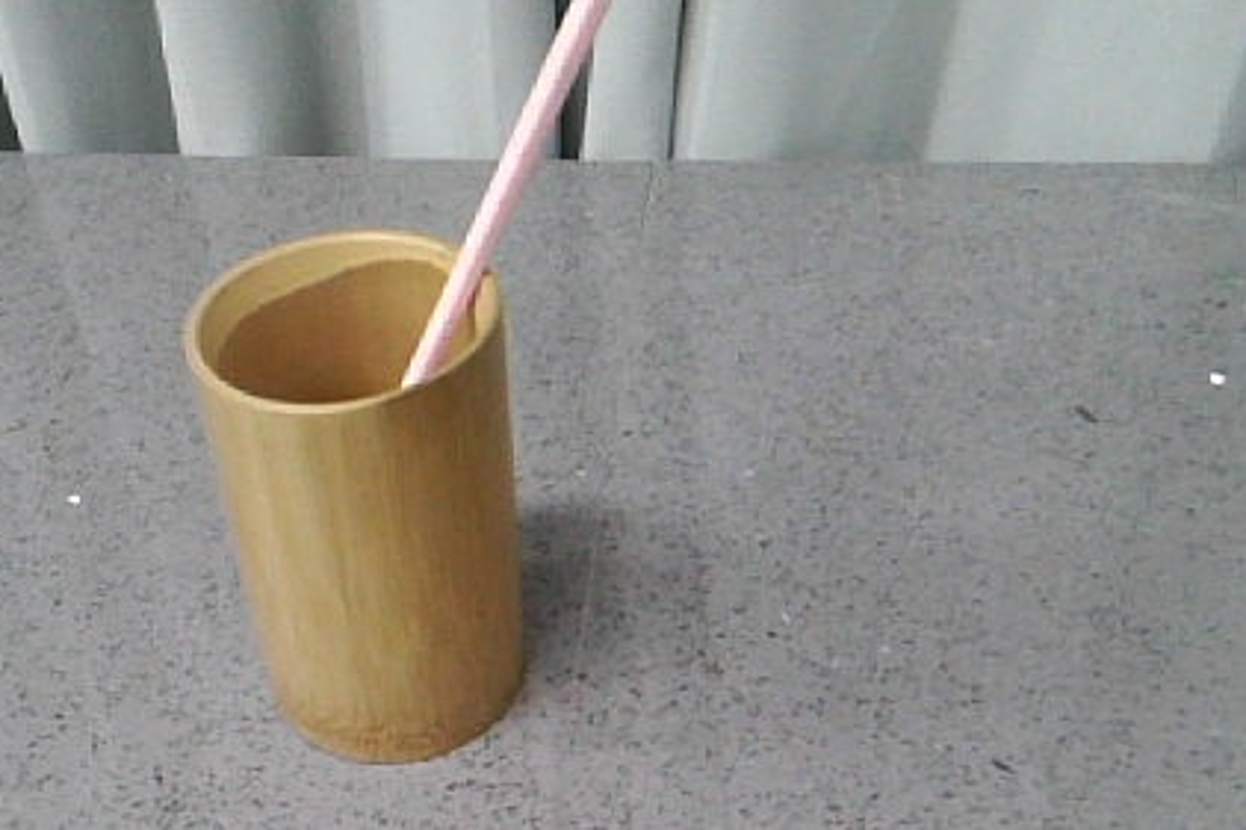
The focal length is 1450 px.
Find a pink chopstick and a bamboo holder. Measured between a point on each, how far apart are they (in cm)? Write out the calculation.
Pink chopstick: at (465, 273), depth ≈ 36.2 cm
Bamboo holder: at (367, 488), depth ≈ 34.7 cm
Gap in the image plane ≈ 6.0 cm
Depth gap = 36.2 − 34.7 = 1.5 cm
Total distance = √(gap in the image plane² + depth gap²) = √(6.0² + 1.5²) = 6.2 cm
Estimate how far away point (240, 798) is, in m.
0.419
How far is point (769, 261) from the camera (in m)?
0.608
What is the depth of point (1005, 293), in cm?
57.9
